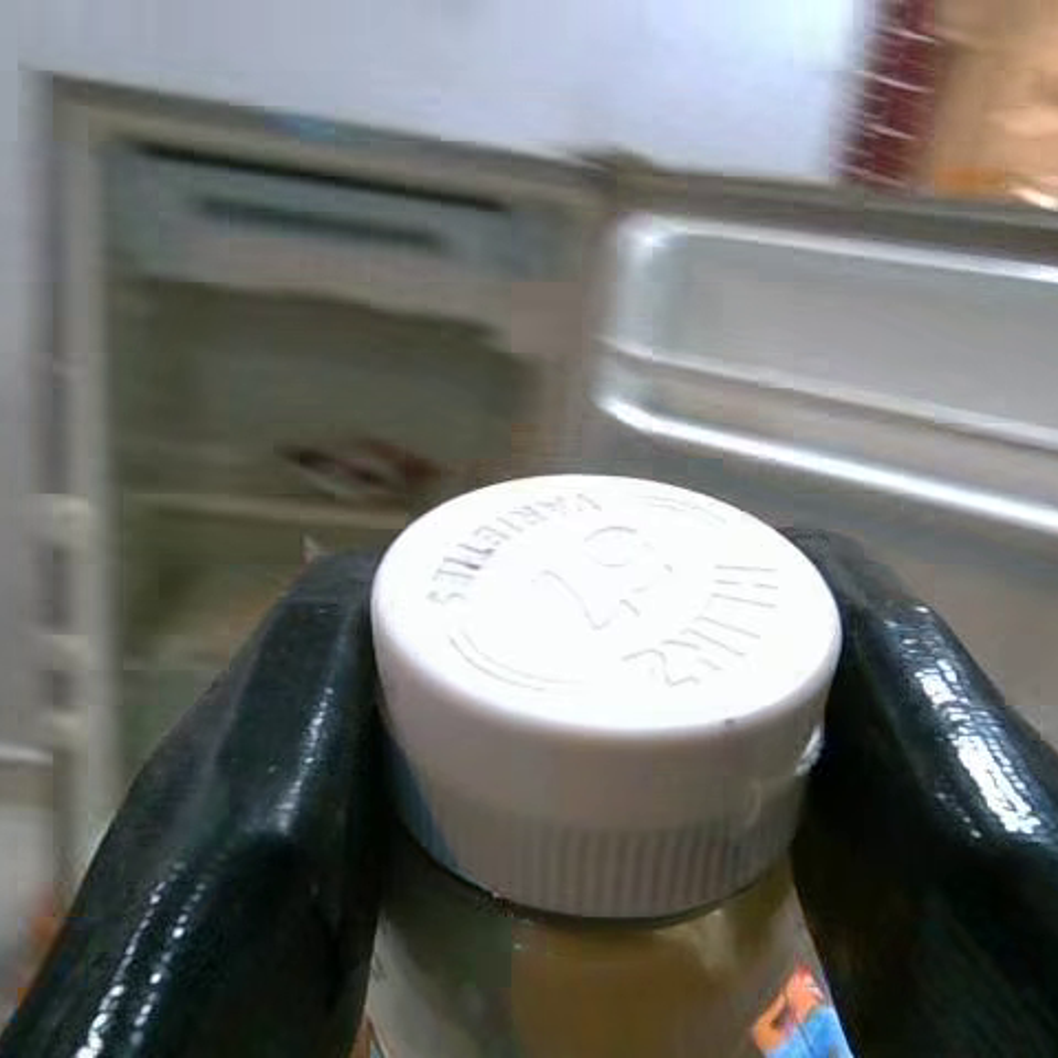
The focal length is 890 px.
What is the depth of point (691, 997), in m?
0.07
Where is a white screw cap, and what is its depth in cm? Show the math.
Location: (607, 651)
Endpoints: (384, 696), (823, 696)
Apparent size = 823 - 384 = 439 px
Real size: about 3.2 cm
Distance = focal length * real size / apparent size = 890 * 3.2 / 439 = 6.5 cm
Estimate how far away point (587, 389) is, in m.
0.59
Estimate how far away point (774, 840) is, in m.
0.07
